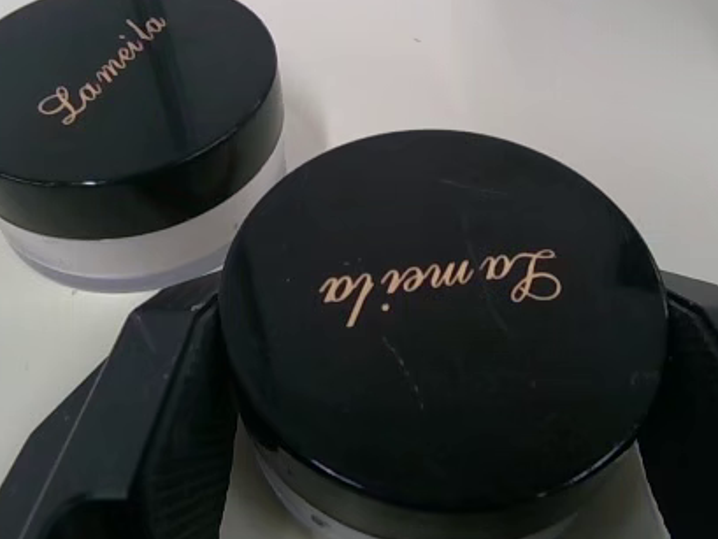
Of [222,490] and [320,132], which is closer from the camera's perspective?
[222,490]

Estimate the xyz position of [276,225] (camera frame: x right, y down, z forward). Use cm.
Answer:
(-1.0, -0.5, 8.4)

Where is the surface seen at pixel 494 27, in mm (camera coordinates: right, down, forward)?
(32, -58, 161)

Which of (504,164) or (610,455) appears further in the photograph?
(504,164)

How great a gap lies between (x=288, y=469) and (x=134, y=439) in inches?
0.72

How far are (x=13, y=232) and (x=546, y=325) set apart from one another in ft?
0.261

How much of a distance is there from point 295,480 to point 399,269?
2.5 cm

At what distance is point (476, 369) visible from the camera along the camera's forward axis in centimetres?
7.3

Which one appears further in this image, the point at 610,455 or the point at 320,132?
the point at 320,132

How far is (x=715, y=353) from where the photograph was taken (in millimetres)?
70

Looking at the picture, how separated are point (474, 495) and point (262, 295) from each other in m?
0.031

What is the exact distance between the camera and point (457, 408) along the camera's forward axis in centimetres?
7.1

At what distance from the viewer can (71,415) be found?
0.064 m

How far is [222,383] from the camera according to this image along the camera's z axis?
8.3cm

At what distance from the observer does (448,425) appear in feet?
0.229

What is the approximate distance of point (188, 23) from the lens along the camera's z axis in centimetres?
11.0

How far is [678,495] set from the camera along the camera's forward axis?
78mm

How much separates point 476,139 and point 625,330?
0.105 ft

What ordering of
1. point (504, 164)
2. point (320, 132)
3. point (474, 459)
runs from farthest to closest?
point (320, 132)
point (504, 164)
point (474, 459)

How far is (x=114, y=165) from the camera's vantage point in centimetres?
9.4

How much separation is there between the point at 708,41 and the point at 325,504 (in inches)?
5.66

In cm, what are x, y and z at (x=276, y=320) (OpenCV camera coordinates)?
(-0.9, 0.5, 7.6)

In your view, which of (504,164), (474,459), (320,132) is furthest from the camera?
(320,132)
